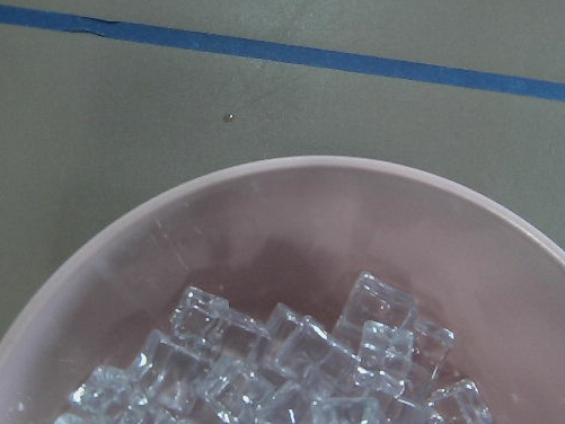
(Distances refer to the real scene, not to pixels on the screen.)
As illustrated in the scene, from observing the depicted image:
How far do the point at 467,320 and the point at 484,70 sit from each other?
0.14 m

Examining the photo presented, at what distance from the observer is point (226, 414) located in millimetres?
192

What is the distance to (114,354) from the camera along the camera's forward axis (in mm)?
195

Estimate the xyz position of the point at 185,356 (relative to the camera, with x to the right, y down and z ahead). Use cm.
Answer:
(-3.8, 5.6, 20.0)

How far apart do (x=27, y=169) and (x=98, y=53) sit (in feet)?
0.22

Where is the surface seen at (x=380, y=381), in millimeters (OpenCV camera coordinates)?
(38, 66, 203)

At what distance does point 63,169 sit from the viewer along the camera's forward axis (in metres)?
0.24

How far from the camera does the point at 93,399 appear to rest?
182 millimetres

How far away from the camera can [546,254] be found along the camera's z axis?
0.16m

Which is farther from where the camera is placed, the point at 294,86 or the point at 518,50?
the point at 518,50

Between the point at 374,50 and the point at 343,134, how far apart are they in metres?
0.05

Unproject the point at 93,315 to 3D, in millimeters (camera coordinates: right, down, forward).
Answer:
(-62, 34, 169)

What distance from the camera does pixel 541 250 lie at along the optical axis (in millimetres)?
162

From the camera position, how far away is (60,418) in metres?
0.17

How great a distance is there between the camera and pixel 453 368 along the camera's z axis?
218mm

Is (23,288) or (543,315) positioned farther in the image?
(23,288)

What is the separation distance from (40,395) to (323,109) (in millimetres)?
181

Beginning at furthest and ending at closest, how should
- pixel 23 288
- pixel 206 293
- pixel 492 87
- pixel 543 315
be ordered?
1. pixel 492 87
2. pixel 23 288
3. pixel 206 293
4. pixel 543 315

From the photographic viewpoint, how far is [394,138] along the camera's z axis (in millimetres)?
268

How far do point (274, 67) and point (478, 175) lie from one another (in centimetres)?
11.7

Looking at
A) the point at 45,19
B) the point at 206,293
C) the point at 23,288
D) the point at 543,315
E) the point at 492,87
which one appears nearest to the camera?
the point at 543,315

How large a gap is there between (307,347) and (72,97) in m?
0.16

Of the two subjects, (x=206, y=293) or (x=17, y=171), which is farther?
(x=17, y=171)
